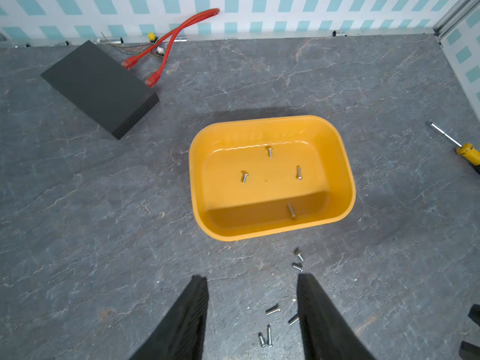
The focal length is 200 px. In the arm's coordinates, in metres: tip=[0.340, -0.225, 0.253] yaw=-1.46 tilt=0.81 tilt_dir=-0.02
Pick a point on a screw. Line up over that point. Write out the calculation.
Screw: at (274, 308)
Going straight down, the gripper lands at: (228, 260)
Offset right in the picture ≈ 0.070 m
Offset up in the picture ≈ -0.065 m
Picture right, in the arm's axes = (cos(yaw), sin(yaw)) = (cos(-1.46), sin(-1.46)) = (0.111, -0.994)
Picture up, in the arm's axes = (-sin(yaw), cos(yaw)) = (0.994, 0.111)
Move = offset right × picture right + offset up × picture up = 0.070 × (0.111, -0.994) + (-0.065) × (0.994, 0.111) = (-0.057, -0.077) m
New position = tip + move = (0.340, -0.225) + (-0.057, -0.077) = (0.283, -0.302) m
Distance to move = √((-0.057)² + (-0.077)²) = 0.096 m
Lined up before moving (within 0.02 m)? 0.096 ≥ 0.02, so no
